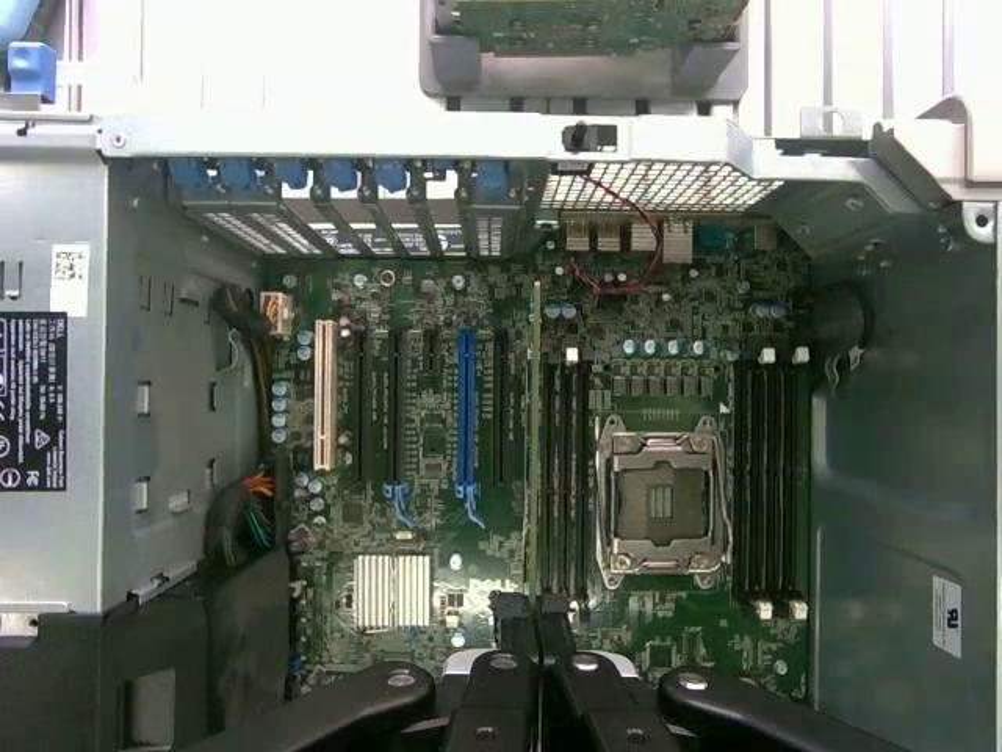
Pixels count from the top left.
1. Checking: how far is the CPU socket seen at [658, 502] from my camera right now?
In this image, the depth of the CPU socket seen at [658, 502] is roughly 0.364m.
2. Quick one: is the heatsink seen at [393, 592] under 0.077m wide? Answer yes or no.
Yes
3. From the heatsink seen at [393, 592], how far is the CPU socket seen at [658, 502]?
distance from the heatsink seen at [393, 592] to the CPU socket seen at [658, 502] is roughly 0.164m
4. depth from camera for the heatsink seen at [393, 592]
From where the picture was taken, the heatsink seen at [393, 592] is about 0.360m away.
